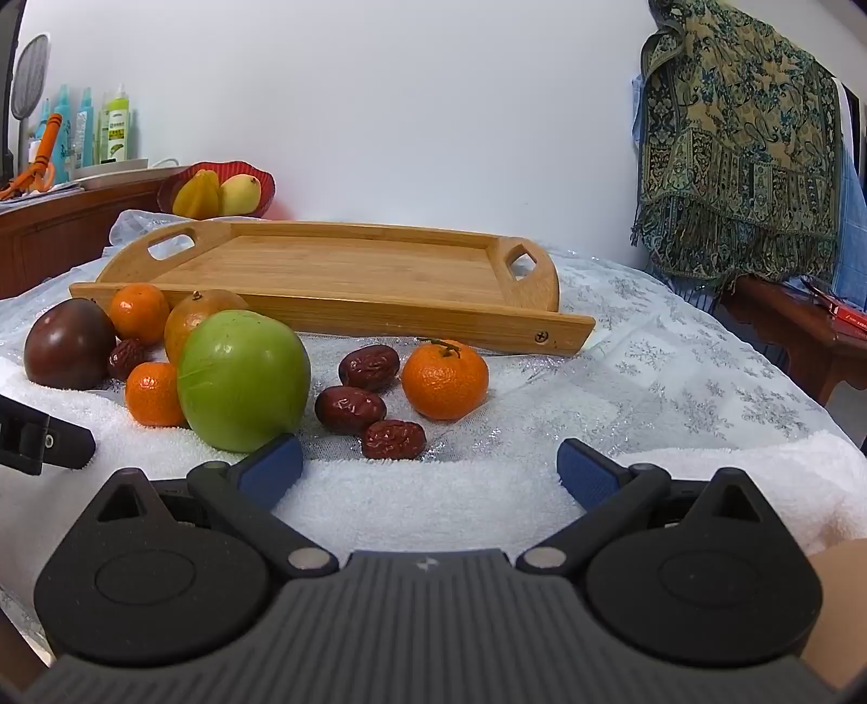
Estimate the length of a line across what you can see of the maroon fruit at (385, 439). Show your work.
Physical size ~ 2.5 cm
Edges: (362, 439), (425, 439)
Size in the image = 425 - 362 = 63 px
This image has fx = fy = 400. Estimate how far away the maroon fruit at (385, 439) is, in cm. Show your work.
Depth = focal length * physical size / size in the image = 400 * 2.5 / 63 = 15.9 cm
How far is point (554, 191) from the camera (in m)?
0.732
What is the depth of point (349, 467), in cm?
14.1
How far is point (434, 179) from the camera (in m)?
0.736
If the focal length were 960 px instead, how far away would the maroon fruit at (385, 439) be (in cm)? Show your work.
Depth = focal length * physical size / size in the image = 960 * 2.5 / 63 = 38.1 cm
